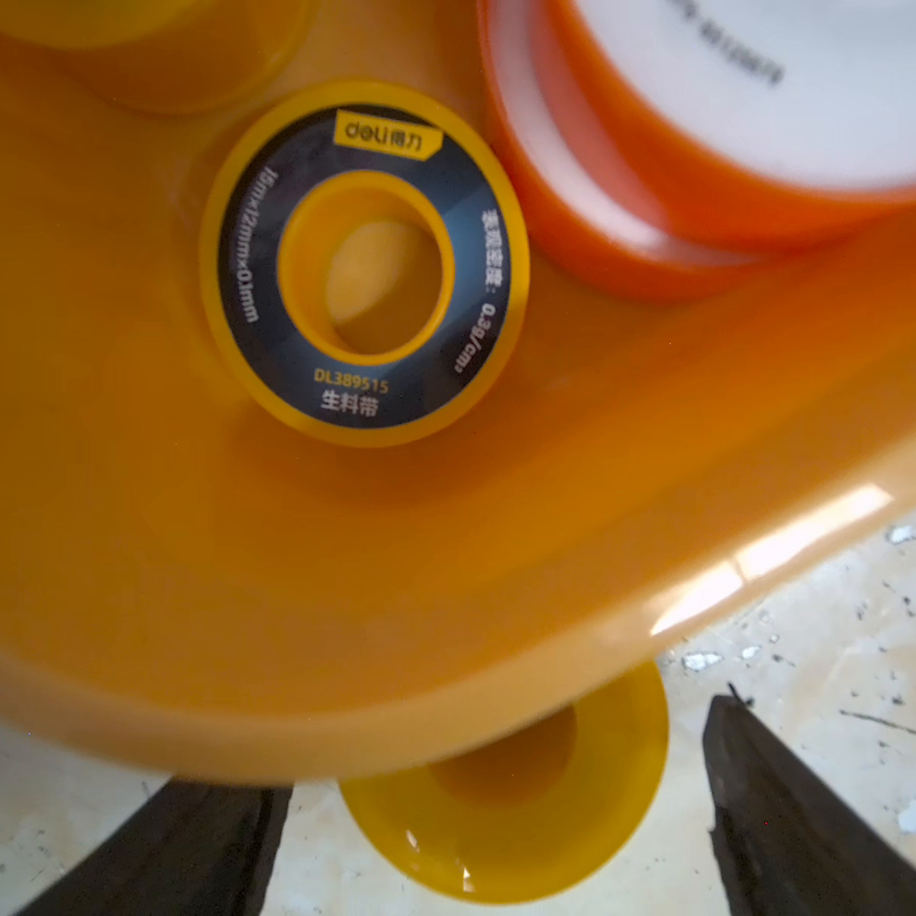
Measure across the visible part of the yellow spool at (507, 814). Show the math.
Real size ≈ 5.0 cm
Opposite edges: (388, 861), (667, 752)
Size in pixels = sqrt((667 - 388)^2 + (861 - 752)^2) = 300 px
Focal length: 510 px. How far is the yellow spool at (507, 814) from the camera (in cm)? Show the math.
Distance = focal length * real size / size in pixels = 510 * 5.0 / 300 = 8.5 cm
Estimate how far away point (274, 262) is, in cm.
8.2
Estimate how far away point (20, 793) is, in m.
0.11
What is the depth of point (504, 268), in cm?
8.3
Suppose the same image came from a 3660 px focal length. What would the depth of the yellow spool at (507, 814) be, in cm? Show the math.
Distance = focal length * real size / size in pixels = 3660 * 5.0 / 300 = 61.0 cm
